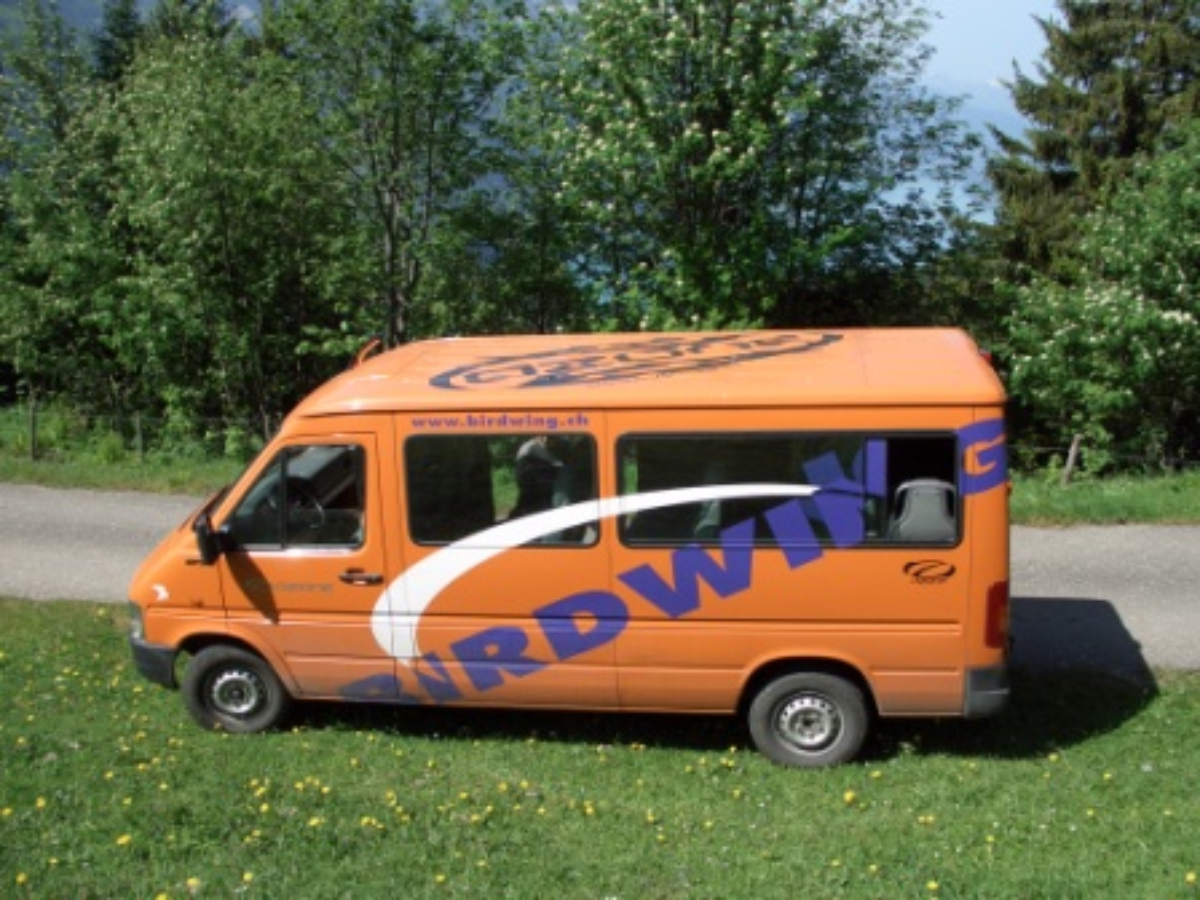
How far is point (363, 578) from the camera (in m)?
6.701
